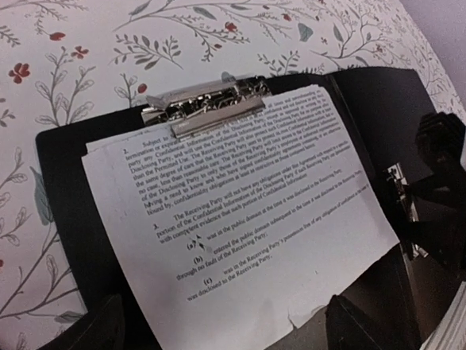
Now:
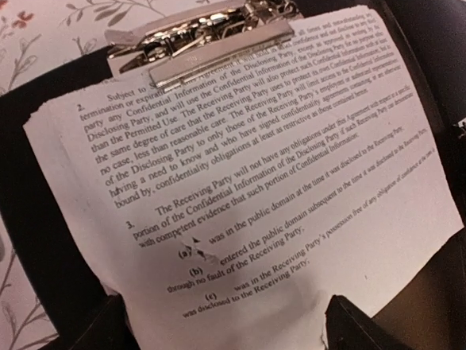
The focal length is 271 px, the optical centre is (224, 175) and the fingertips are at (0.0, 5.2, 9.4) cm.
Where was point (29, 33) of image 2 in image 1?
[86, 63]
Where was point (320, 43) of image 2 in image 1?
[282, 113]
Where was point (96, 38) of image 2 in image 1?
[137, 76]
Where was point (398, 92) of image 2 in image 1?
[338, 146]
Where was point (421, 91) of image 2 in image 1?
[357, 144]
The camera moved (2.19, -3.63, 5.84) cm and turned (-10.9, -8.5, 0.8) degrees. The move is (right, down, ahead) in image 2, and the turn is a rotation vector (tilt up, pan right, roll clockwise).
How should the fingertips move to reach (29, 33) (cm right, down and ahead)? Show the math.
Same point in image 1: (86, 63)
Lens distortion: too large to triangulate
Depth ≈ 9.6 cm
Right of the camera ≈ -9.5 cm
Down from the camera ≈ -6.9 cm
Offset = (right, down, depth) - fingertips = (-9.5, -6.9, 9.6) - (0.0, 5.2, 9.4) = (-9.5, -12.1, 0.2) cm
Between the fingers? no
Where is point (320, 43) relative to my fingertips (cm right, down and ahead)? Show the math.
Same point in image 1: (282, 113)
Lens distortion: too large to triangulate
Depth ≈ 12.6 cm
Right of the camera ≈ 5.1 cm
Down from the camera ≈ -7.0 cm
Offset = (right, down, depth) - fingertips = (5.1, -7.0, 12.6) - (0.0, 5.2, 9.4) = (5.1, -12.2, 3.2) cm
Between the fingers? no
